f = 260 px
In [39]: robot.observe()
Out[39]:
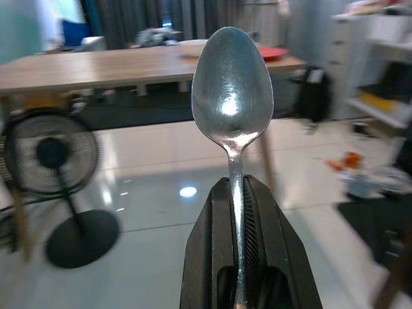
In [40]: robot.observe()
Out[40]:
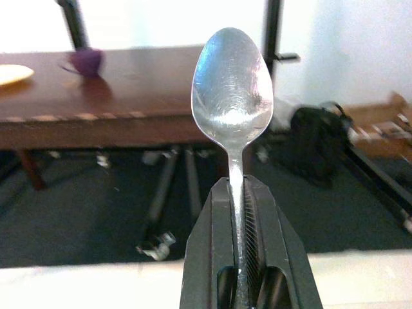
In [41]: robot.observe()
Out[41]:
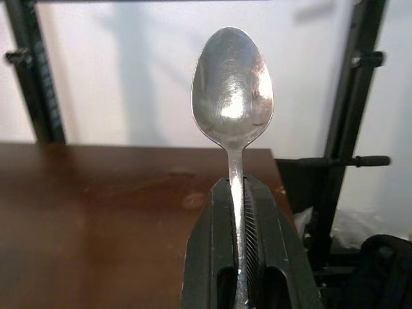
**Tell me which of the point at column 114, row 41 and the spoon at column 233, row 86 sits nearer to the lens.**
That's the spoon at column 233, row 86.

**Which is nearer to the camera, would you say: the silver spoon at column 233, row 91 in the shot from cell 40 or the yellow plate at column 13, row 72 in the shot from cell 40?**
Going with the silver spoon.

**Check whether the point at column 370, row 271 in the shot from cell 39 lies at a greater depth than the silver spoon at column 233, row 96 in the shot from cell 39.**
Yes

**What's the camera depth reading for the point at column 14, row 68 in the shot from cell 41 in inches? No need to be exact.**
Maybe 26 inches.

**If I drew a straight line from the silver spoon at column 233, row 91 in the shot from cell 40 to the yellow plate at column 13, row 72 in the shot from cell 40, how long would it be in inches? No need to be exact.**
approx 33 inches

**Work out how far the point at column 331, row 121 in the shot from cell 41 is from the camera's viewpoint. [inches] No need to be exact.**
It's roughly 27 inches from the lens.

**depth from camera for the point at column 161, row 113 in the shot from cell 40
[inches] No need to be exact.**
It's roughly 19 inches from the lens.

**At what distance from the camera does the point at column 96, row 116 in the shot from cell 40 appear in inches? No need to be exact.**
Its depth is about 19 inches.

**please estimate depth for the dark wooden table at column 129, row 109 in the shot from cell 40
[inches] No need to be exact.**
That's 20 inches.

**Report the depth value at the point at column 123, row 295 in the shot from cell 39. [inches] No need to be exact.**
33 inches from the camera.

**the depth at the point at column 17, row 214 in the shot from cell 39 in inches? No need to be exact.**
It's 37 inches away.

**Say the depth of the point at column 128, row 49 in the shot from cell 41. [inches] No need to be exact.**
Close to 31 inches.

